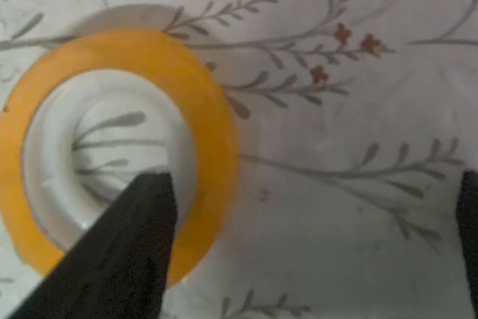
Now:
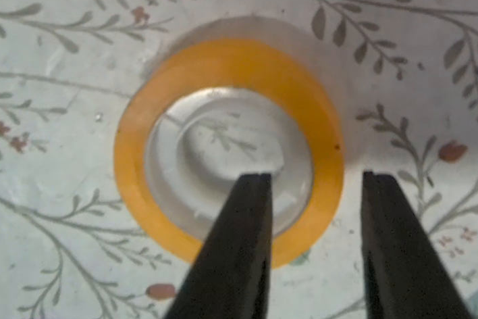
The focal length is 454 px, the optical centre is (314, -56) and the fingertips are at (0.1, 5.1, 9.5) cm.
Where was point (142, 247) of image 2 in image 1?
out of view
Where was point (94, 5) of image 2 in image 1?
[271, 63]
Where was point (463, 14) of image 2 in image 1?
out of view
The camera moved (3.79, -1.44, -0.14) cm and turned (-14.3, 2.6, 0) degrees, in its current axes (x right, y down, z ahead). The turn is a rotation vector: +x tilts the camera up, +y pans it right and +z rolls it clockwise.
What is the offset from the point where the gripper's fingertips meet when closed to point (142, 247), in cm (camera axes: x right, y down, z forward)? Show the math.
Same point in image 1: out of view, so can't triangulate
Depth ≈ 12.3 cm
Right of the camera ≈ -4.7 cm
Down from the camera ≈ 7.7 cm
Offset = (right, down, depth) − fingertips = (-4.7, 7.7, 12.3) − (0.1, 5.1, 9.5) = (-4.8, 2.6, 2.8) cm
Between the fingers? no
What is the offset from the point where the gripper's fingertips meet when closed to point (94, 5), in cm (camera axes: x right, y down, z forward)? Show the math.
Same point in image 1: (271, 63)
Lens distortion: small
Without the rotation = (271, 63) rotated by (14.3, -2.6, 0) degrees = (252, -53)
Shift in x = 252 − 94 = 158 px
Pixels from centre = 252 − 314 = -62 px
Depth = (focal length × move right − pixels from centre × move ahead) ÷ shift = (454 × 3.79 − (-62) × (-0.14)) ÷ 158 = (1720.66 − 8.68) ÷ 158 = 1711.98 ÷ 158 = 10.8 cm
Right of the camera ≈ -5.2 cm
Down from the camera ≈ 1.3 cm
Offset = (right, down, depth) − fingertips = (-5.2, 1.3, 10.8) − (0.1, 5.1, 9.5) = (-5.3, -3.8, 1.3) cm
Between the fingers? no
